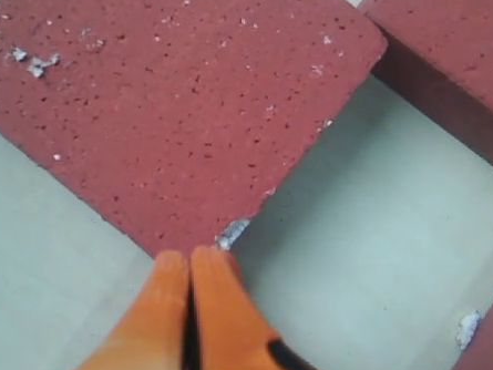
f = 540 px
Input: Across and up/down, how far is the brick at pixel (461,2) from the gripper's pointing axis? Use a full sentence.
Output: In the gripper's frame, pointing the fingers straight at the brick at pixel (461,2) calls for a shift of 101 millimeters to the right and 50 millimeters up.
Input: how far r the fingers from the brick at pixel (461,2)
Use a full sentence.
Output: Measured at the fingertips, my distance to the brick at pixel (461,2) is 156 millimeters.
